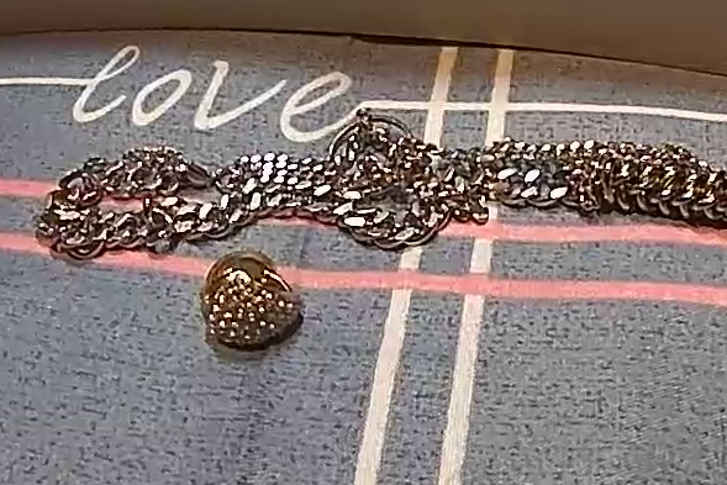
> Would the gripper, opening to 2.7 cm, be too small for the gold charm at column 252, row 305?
no
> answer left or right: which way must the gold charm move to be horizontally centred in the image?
right
